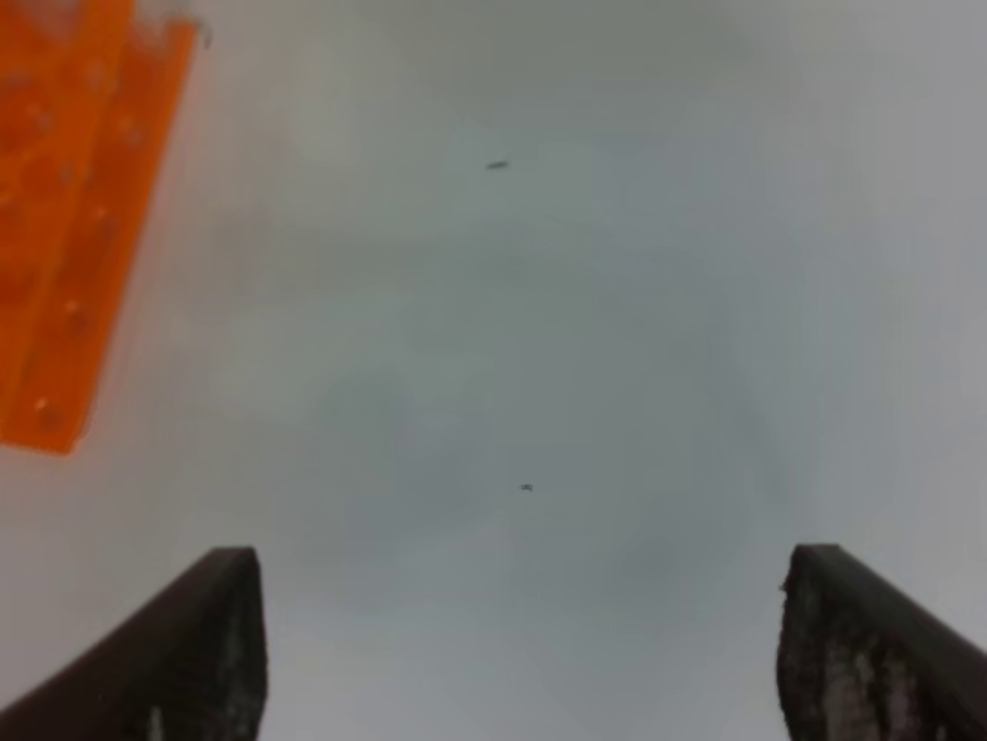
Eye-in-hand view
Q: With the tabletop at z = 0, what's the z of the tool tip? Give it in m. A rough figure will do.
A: The fingertips are 0.21 m off the tabletop.
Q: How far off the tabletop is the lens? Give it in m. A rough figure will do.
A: The lens's height over the tabletop is 0.33 m.
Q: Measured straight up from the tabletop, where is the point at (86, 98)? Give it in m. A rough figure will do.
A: The point at (86, 98) is 0.06 m above the tabletop.
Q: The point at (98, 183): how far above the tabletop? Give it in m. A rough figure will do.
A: Measured up from the tabletop, the point at (98, 183) is at 0.04 m.
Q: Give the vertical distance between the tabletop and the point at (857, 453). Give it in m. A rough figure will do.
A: Relative to the tabletop, the height of the point at (857, 453) is 0.00 m.
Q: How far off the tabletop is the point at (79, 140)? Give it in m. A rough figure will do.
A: Relative to the tabletop, the height of the point at (79, 140) is 0.06 m.
